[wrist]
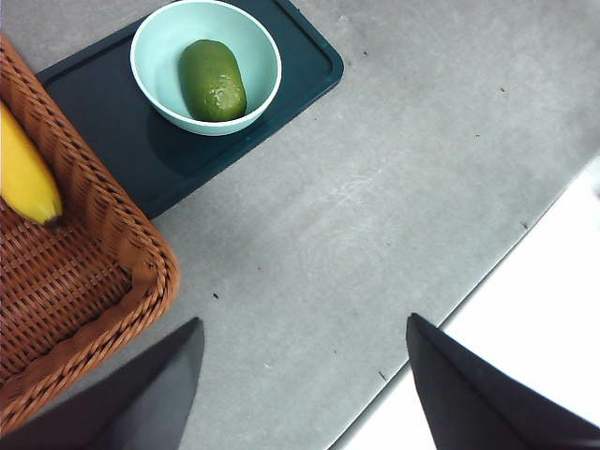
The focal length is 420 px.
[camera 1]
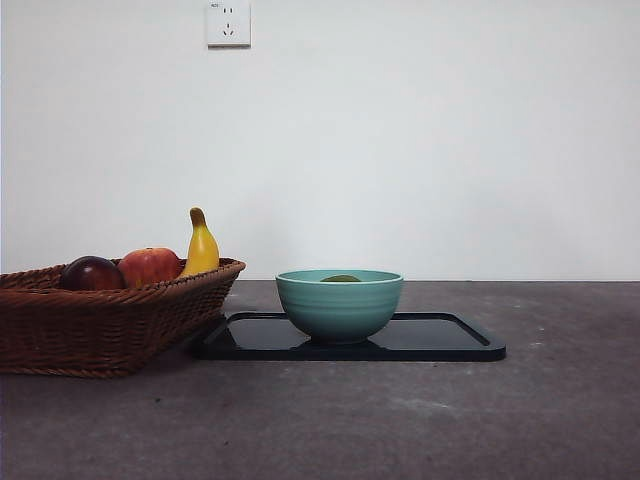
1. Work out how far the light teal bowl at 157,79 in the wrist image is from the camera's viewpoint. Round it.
Roughly 15 inches.
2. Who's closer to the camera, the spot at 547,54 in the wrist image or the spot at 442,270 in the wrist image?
The spot at 442,270 in the wrist image.
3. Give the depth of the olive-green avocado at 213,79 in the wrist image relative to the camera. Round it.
Roughly 14 inches.
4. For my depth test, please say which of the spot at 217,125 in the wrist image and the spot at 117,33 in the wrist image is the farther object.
The spot at 117,33 in the wrist image.
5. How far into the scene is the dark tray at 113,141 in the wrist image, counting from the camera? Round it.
Roughly 15 inches.
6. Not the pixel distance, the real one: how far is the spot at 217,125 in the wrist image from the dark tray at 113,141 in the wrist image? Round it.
Roughly 4 inches.
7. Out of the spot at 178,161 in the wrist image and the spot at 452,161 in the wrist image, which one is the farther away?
The spot at 452,161 in the wrist image.
